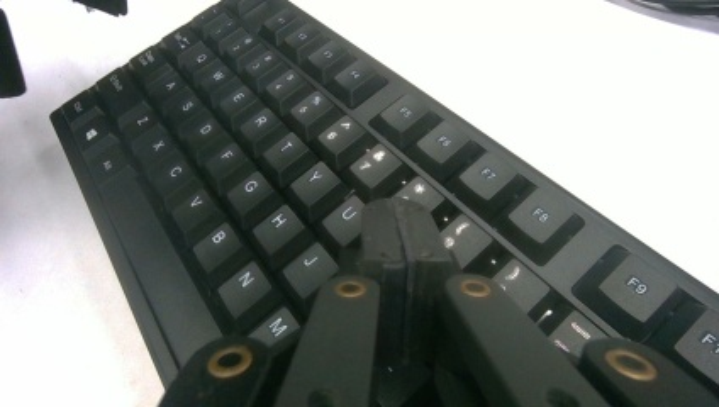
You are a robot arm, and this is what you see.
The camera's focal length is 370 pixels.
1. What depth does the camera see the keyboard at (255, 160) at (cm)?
14.1 centimeters
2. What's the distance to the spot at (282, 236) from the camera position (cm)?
11.8 centimeters
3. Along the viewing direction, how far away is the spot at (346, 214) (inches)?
4.6 inches
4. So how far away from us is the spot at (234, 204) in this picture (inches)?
5.0 inches
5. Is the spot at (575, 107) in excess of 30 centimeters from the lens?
no
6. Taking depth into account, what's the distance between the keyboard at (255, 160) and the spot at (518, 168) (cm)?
9.3 centimeters
